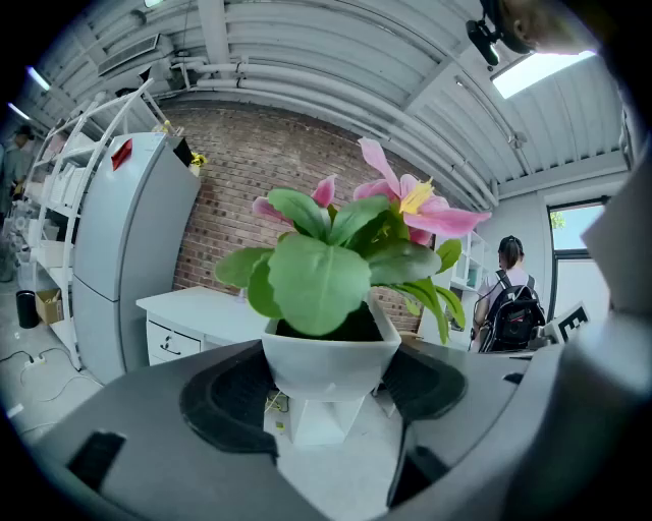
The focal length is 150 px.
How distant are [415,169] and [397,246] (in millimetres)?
2111

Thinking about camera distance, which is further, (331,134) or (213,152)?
(331,134)

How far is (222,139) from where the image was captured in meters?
1.03

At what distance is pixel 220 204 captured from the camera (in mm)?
1032

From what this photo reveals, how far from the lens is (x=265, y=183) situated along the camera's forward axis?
112.5 centimetres

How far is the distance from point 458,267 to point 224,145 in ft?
8.24

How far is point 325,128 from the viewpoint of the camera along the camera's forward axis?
1.28 m

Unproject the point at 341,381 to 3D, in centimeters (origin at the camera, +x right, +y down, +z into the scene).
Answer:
(0.7, 5.6, 6.0)

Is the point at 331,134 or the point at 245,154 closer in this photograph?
the point at 245,154

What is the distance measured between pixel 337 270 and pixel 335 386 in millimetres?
58

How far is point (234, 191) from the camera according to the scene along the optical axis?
3.485 feet

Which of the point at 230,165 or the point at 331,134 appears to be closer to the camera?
the point at 230,165

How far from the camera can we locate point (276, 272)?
53 millimetres

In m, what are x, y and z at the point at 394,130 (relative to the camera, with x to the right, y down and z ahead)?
(0.688, -1.322, 1.200)

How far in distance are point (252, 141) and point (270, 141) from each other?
168mm

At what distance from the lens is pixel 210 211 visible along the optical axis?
39.76 inches

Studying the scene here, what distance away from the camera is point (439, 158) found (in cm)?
129.4
